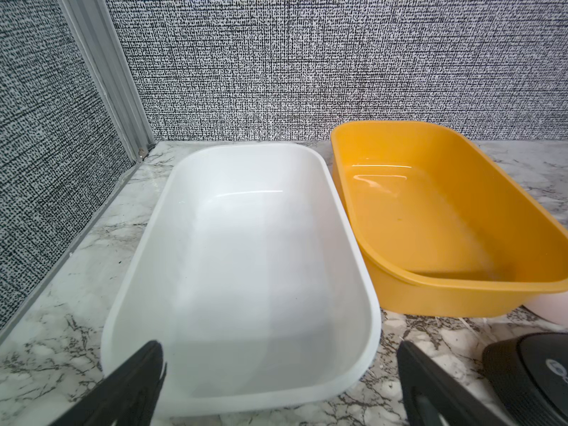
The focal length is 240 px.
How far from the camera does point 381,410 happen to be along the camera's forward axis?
159 mm

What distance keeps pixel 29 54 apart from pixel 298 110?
1.209 feet

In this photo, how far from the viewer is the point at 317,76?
1.351ft

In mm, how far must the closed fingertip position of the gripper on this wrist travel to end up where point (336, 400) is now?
104

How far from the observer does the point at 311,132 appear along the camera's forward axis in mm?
463

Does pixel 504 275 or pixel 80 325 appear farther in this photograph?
pixel 504 275

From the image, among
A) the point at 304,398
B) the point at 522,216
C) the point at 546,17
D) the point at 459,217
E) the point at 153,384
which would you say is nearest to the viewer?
the point at 153,384

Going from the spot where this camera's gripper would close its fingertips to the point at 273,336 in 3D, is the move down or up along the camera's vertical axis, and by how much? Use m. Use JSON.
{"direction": "down", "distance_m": 0.041}

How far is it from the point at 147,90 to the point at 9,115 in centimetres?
20.4

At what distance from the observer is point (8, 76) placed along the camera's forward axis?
0.251m

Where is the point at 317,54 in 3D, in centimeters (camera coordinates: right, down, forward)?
(5.3, -24.1, 39.4)

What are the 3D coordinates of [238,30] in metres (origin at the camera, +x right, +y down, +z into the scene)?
(-0.071, -0.266, 0.371)

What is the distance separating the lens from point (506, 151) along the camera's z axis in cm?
40.4

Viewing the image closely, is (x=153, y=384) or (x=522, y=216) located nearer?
(x=153, y=384)

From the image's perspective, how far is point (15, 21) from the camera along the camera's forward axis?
25.9 centimetres

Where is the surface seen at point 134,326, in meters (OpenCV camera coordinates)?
(-0.104, 0.073, 0.158)

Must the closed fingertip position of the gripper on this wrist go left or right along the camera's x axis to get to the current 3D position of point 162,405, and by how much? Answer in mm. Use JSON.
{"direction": "left", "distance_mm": 53}

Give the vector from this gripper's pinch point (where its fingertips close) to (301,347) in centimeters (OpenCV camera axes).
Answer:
(1.8, 4.6, 9.0)

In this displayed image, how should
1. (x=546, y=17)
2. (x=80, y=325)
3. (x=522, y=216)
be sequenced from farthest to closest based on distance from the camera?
(x=546, y=17) > (x=522, y=216) > (x=80, y=325)

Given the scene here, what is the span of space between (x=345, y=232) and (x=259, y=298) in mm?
94

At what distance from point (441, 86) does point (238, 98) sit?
350mm

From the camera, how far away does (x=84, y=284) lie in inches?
8.55

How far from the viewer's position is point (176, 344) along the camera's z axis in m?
0.182

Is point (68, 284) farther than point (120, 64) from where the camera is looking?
No

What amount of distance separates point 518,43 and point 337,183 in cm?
40.1

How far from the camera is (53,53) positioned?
0.301 metres

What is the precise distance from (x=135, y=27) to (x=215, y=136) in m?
0.190
